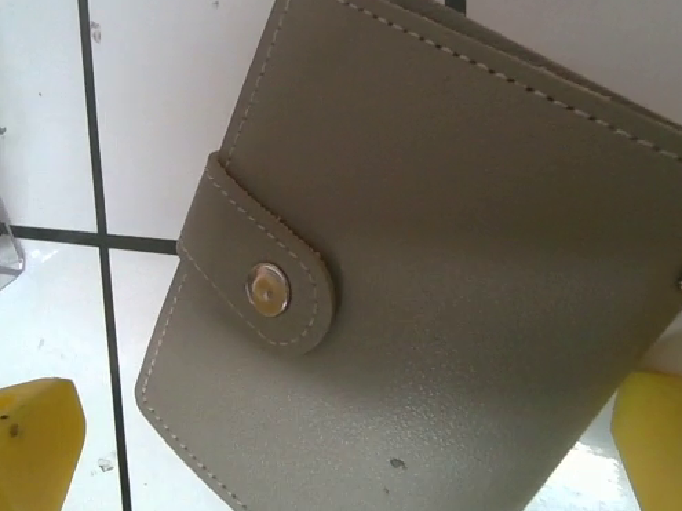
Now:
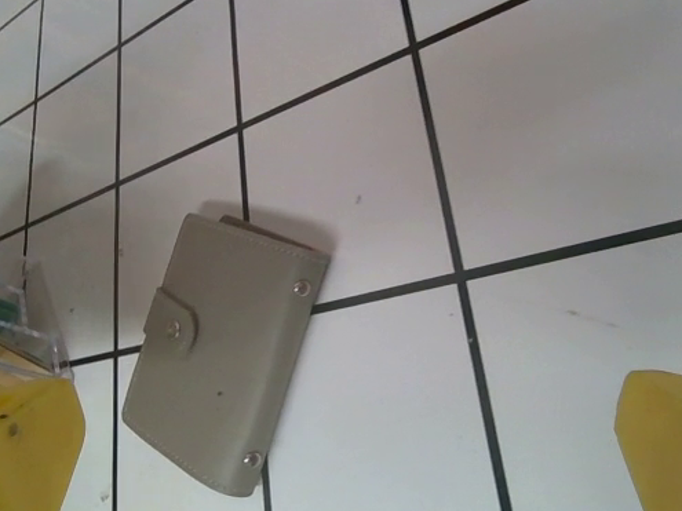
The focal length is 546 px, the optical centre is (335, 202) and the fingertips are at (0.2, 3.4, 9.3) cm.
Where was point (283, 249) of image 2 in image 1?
[648, 142]
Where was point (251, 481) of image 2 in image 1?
out of view
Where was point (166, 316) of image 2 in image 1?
[247, 249]
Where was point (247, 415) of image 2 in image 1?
out of view
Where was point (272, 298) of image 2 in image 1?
[597, 279]
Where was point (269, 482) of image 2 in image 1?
out of view
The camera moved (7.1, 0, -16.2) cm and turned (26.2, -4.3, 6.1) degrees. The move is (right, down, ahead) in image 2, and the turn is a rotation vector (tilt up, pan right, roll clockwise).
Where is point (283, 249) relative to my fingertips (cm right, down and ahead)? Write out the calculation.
In image 1: (648, 142)
Lens distortion: small
Without the rotation = (648, 142) rotated by (-26.2, 4.3, -6.1) degrees = (726, 363)
Shift in x = 726 - 283 = 443 px
Pixels from centre = 726 - 335 = 391 px
Depth = (focal length × move right - pixels from centre × move ahead) / shift = (546 × 7.1 - 391 × (-16.2)) / 443 = (3876.6 - (-6334.2)) / 443 = 10210.8 / 443 = 23.0 cm
Right of the camera = (x - centre x) × depth / focal length = (283 - 335) × 23.0 / 546 = -2.2 cm
Down from the camera = (y - centre y) × depth / focal length = (249 - 202) × 23.0 / 546 = 2.0 cm
Offset = (right, down, depth) - fingertips = (-2.2, 2.0, 23.0) - (0.2, 3.4, 9.3) = (-2.4, -1.4, 13.7) cm
Between the fingers? no
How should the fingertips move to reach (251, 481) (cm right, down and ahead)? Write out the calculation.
In image 1: out of view, so can't triangulate
Depth ≈ 22.0 cm
Right of the camera = (x - centre x) × depth / focal length = (251 - 335) × 22.0 / 546 = -3.4 cm
Down from the camera = (y - centre y) × depth / focal length = (481 - 202) × 22.0 / 546 = 11.2 cm
Offset = (right, down, depth) - fingertips = (-3.4, 11.2, 22.0) - (0.2, 3.4, 9.3) = (-3.6, 7.8, 12.7) cm
Between the fingers? no
